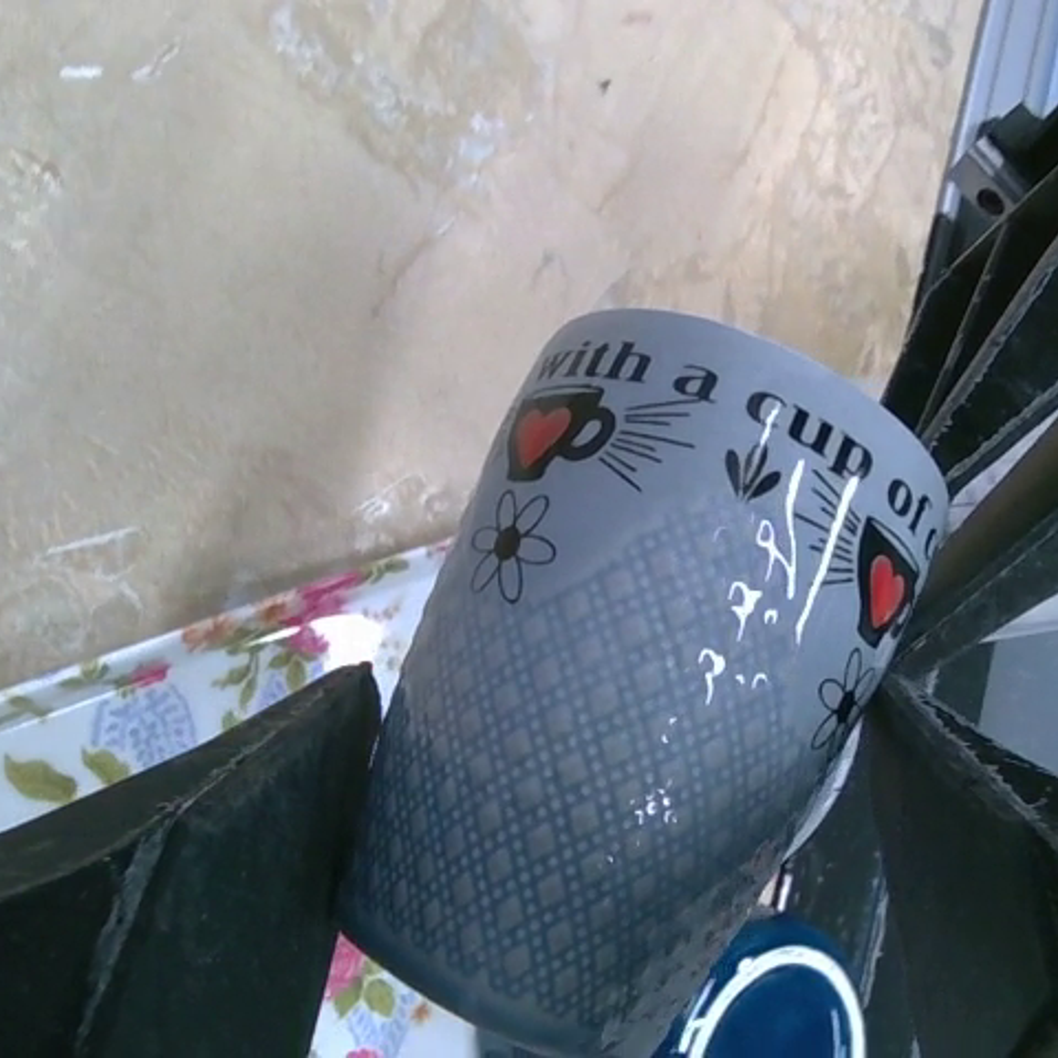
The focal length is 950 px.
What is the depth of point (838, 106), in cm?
42.3
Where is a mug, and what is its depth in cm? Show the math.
Pixel: (699, 538)
Endpoints: (433, 595), (827, 777)
Size in pixels = √((827 − 433)² + (777 − 595)²) = 434 px
Physical size ≈ 5.8 cm
Distance from the camera = focal length × physical size / size in pixels = 950 × 5.8 / 434 = 12.7 cm
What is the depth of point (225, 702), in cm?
24.4
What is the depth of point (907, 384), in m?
0.172
